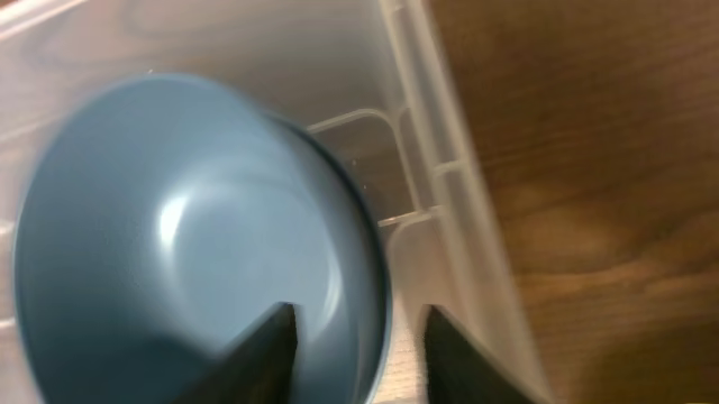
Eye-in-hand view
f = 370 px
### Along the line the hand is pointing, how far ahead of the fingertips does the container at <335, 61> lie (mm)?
171 millimetres

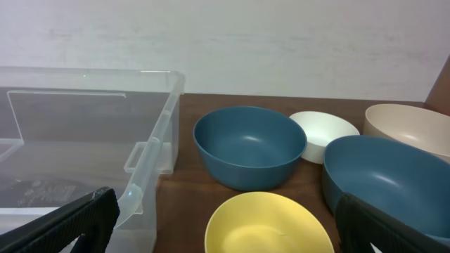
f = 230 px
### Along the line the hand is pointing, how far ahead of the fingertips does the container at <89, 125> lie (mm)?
277 millimetres

